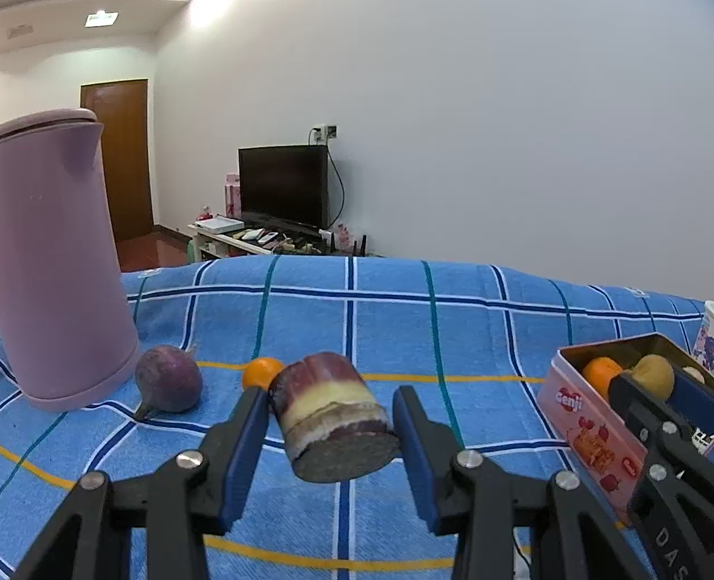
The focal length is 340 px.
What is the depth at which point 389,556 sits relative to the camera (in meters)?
0.131

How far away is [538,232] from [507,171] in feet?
0.872

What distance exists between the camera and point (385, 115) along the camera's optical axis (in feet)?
4.809

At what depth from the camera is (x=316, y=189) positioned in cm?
169.0

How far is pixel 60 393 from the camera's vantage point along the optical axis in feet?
0.603

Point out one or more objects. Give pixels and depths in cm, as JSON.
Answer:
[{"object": "purple cane chunk", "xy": [330, 417], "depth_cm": 9.6}]

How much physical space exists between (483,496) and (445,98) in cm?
152.2

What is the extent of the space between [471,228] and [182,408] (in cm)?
135.5

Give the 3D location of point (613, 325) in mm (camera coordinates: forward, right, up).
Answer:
(309, 298, -35)

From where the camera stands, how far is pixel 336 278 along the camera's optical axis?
32.9cm

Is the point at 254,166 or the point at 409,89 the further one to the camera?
the point at 254,166

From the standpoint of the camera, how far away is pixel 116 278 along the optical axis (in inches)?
9.43

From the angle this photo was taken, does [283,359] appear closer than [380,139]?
Yes

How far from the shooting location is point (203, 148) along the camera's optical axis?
103.28 inches

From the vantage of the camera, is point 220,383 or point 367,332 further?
point 367,332

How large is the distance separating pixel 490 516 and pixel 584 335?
1.095ft

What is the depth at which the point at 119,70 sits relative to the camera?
8.971 feet

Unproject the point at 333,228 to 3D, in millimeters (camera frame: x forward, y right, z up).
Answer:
(1783, -124, 329)
